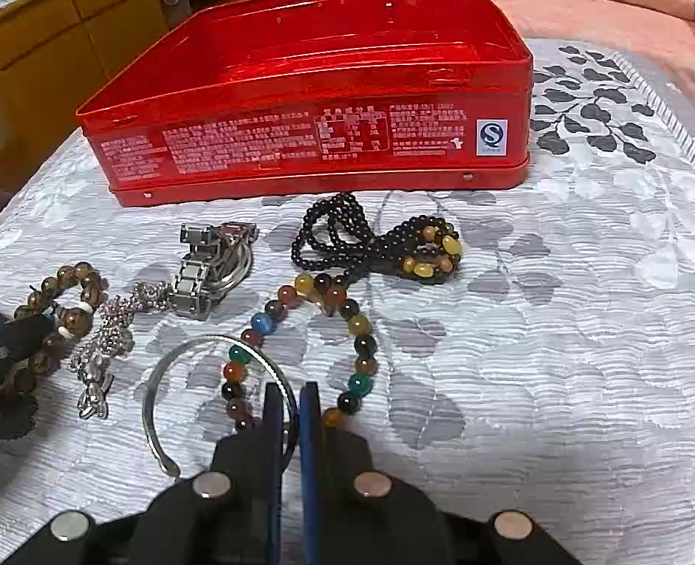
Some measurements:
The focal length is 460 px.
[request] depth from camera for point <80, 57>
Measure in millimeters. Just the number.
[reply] 1280
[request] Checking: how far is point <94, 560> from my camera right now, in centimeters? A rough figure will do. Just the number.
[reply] 6
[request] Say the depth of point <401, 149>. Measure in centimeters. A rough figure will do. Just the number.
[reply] 21
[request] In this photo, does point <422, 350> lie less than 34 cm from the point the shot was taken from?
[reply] yes
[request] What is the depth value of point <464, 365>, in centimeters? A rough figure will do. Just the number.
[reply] 16
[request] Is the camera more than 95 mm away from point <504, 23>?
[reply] yes
